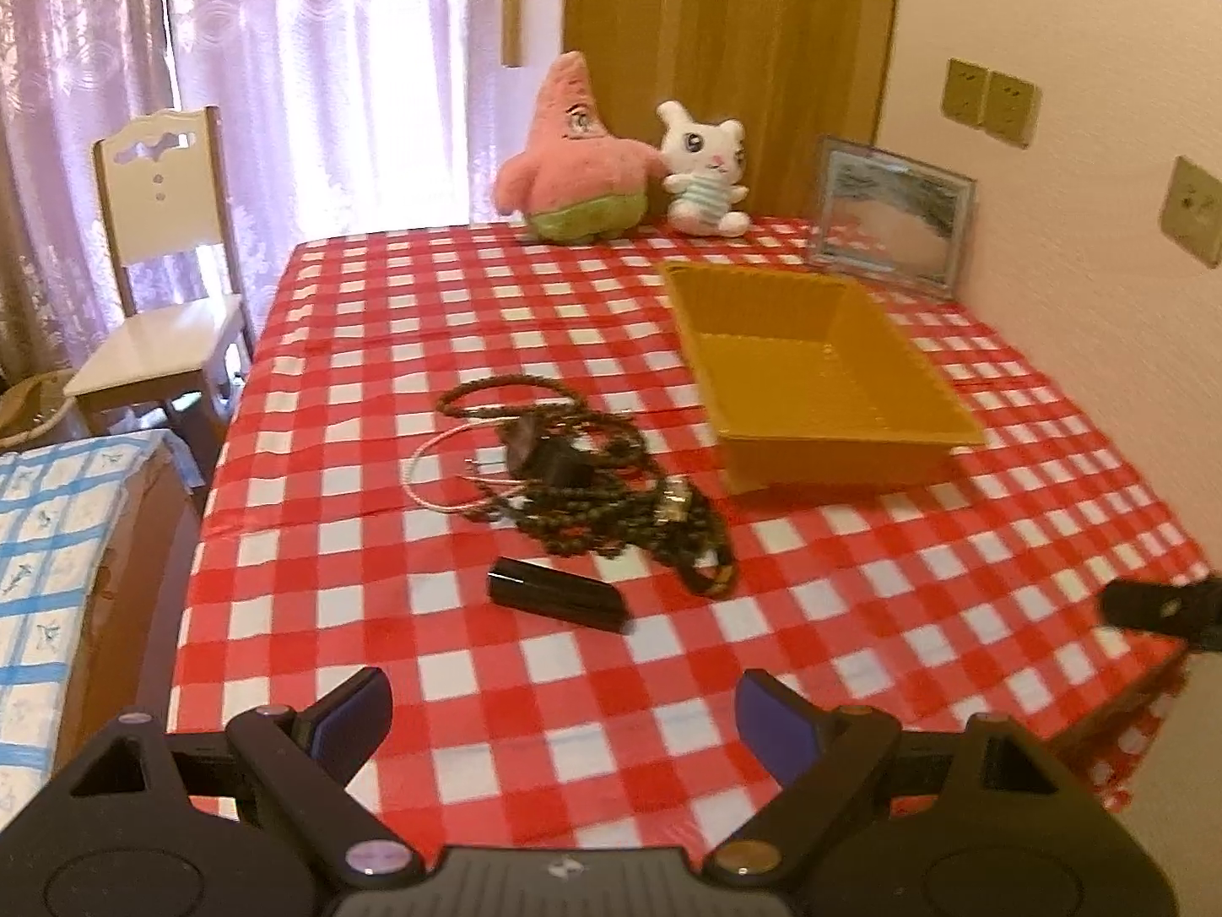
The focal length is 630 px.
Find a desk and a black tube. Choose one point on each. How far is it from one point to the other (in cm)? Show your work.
Desk: pixel (877, 581), depth ≈ 36.4 cm
Black tube: pixel (560, 595), depth ≈ 33.3 cm
Gap in the image plane ≈ 20.0 cm
Depth gap = 36.4 − 33.3 = 3.1 cm
Total distance = √(gap in the image plane² + depth gap²) = √(20.0² + 3.1²) = 20.2 cm
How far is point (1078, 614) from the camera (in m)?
0.339
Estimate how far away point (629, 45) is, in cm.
63.9
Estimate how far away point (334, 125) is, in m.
1.287
